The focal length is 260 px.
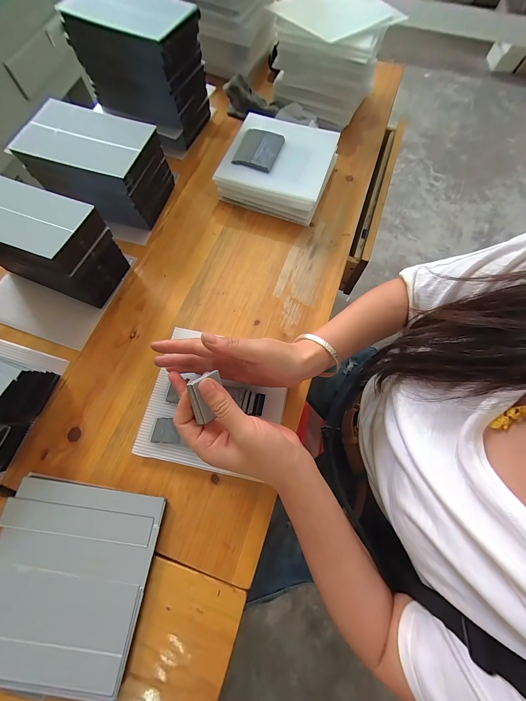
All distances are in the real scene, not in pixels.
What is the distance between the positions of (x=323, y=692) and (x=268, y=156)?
1476 millimetres

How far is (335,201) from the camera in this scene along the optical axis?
0.456 meters

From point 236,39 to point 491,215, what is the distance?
4.889ft

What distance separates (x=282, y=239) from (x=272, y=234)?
0.018m

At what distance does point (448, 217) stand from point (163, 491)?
1.674 meters

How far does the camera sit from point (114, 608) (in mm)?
250

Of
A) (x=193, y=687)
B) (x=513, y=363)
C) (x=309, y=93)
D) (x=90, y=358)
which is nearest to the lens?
(x=513, y=363)

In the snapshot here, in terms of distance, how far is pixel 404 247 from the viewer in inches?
52.15

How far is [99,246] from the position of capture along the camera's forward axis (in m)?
0.323

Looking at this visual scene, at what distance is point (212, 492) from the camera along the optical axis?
0.299 meters

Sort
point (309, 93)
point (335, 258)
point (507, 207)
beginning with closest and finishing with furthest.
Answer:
point (335, 258) → point (309, 93) → point (507, 207)

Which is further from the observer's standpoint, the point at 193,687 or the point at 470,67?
the point at 470,67

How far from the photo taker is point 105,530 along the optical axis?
27.2 centimetres

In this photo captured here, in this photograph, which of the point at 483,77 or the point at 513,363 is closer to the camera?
the point at 513,363

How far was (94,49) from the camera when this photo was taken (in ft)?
1.263

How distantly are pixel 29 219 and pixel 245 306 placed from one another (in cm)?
26.1

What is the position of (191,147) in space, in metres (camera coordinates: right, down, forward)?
(-0.131, -0.373, 0.484)

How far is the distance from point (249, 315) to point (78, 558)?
32.7 cm

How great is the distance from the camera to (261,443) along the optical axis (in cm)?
21.7

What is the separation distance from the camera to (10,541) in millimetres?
267

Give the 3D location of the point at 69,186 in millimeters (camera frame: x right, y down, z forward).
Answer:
(-273, -232, 371)

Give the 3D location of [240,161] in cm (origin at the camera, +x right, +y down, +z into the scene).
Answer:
(-3.5, -29.3, 40.7)

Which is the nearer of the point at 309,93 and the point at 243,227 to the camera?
the point at 243,227
